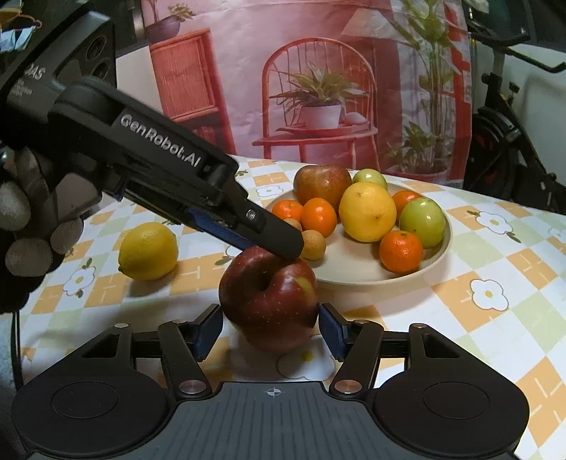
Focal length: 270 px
- For a two-finger grasp, how wide is the dark red apple? No need to be exact.
- About 53 millimeters
- How far apart are the lemon at x=148, y=251 and the tabletop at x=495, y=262 in real space, point to point? No need to be exact.
- About 338 millimeters
- What distance separates the lemon from the camera? No need to be exact.
- About 225 millimeters
- Tell me the distance from the viewpoint to the tabletop. No need to be exact.
- About 192 millimeters
